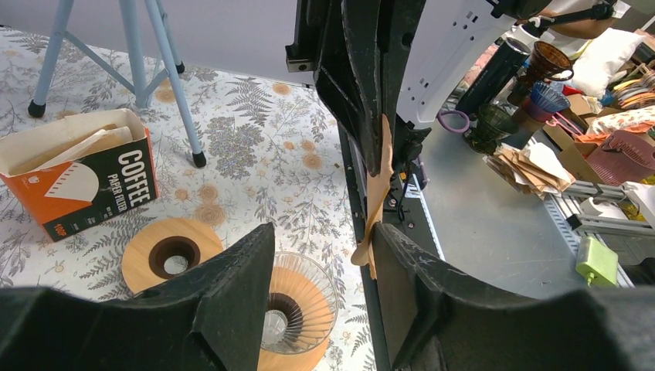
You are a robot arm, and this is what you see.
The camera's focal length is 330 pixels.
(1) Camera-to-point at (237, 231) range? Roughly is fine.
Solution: 20 inches
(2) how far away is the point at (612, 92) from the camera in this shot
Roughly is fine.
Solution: 112 inches
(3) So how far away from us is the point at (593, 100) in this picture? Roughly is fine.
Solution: 110 inches
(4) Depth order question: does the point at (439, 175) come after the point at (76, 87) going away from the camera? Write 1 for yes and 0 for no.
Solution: 1
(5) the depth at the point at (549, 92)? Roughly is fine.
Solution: 31 inches
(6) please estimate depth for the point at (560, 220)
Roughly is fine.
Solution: 30 inches
